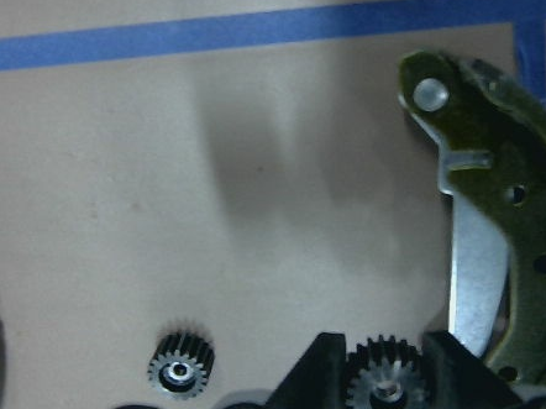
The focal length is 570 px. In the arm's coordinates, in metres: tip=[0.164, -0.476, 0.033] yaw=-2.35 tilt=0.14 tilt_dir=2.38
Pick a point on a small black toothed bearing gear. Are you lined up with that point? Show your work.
Small black toothed bearing gear: pixel (179, 368)
Where the gripper would land: (382, 359)
Gap right in the image ≈ -0.071 m
Gap up in the image ≈ -0.029 m
Image right, in the arm's axes = (cos(yaw), sin(yaw)) = (cos(-2.35), sin(-2.35)) = (-0.703, -0.711)
Image up, in the arm's axes = (-sin(yaw), cos(yaw)) = (0.711, -0.703)
Move = gap right * image right + gap up * image up = -0.071 * (-0.703, -0.711) + (-0.029) * (0.711, -0.703) = (0.029, 0.071) m
Target = tip + move = (0.164, -0.476) + (0.029, 0.071) = (0.193, -0.405) m
Distance to move = sqrt(0.029^2 + 0.071^2) = 0.077 m
Lined up (within 0.02 m)? 0.077 >= 0.02, so no
